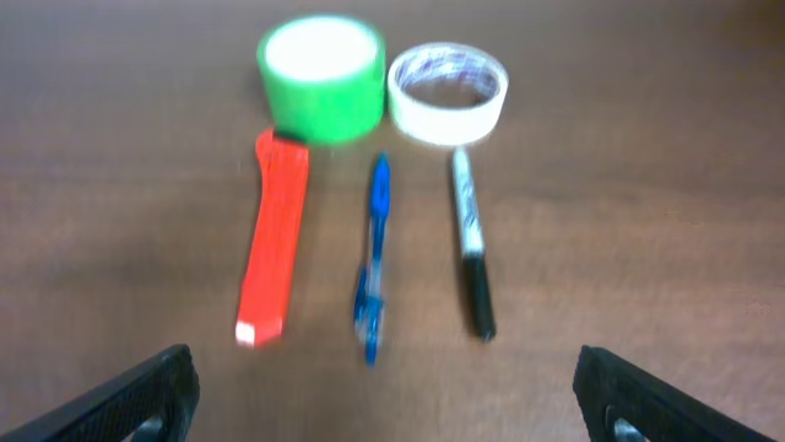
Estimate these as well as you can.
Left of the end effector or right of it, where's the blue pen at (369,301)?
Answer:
Left
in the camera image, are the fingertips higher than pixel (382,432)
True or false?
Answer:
True
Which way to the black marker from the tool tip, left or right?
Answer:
Right
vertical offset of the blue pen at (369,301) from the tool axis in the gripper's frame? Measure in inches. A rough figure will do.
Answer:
2 inches down
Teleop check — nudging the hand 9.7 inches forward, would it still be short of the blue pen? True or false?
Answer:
False
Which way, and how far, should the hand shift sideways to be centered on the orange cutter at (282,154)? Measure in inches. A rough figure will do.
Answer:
3 inches to the left
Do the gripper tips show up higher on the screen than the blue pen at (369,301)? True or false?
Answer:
False
